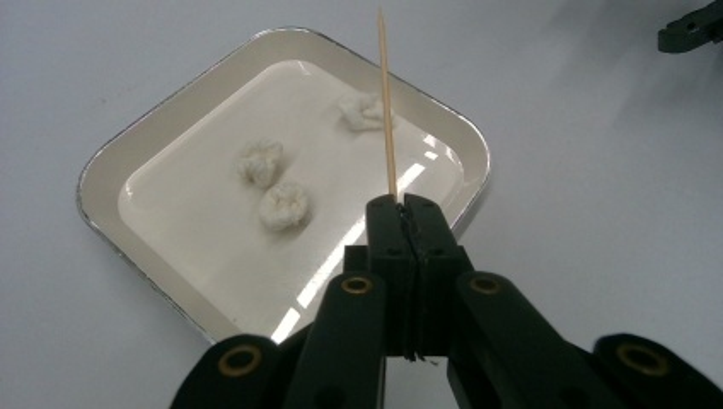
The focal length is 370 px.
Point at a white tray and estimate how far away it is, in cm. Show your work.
Location: (166, 200)
Endpoints: (155, 287), (369, 62)
Span in the image = sqrt((369 - 155)**2 + (287 - 62)**2) = 311 px
Actual span ~ 15.1 cm
Depth = focal length * actual span / span in the image = 370 * 15.1 / 311 = 18.0 cm
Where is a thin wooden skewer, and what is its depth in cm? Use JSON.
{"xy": [381, 19], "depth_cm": 23.9}
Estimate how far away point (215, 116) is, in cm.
20.2
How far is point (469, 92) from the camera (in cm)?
21.9
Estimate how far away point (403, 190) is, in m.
0.186
